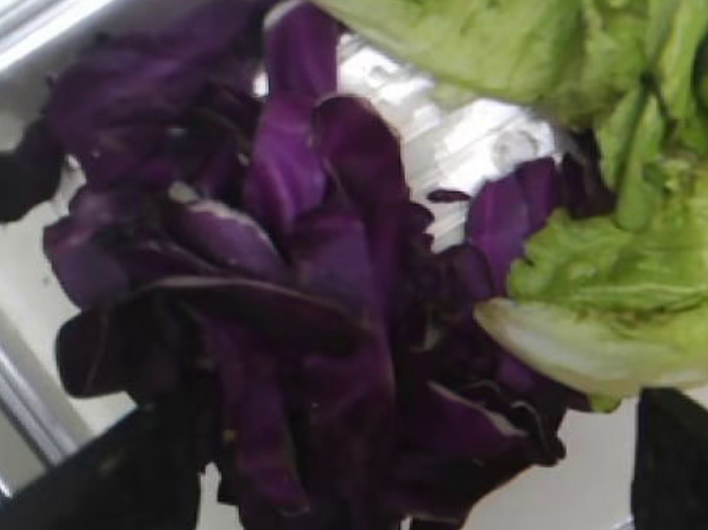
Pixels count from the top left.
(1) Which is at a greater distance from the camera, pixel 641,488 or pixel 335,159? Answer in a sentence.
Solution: Pixel 335,159 is further away.
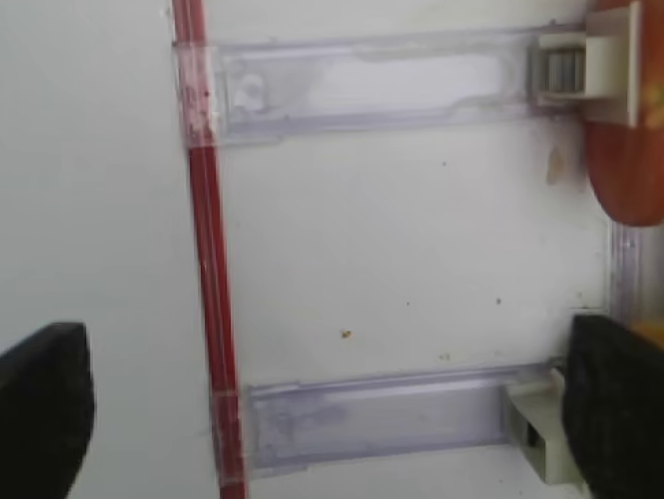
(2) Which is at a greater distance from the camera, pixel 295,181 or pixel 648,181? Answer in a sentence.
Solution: Pixel 295,181 is further away.
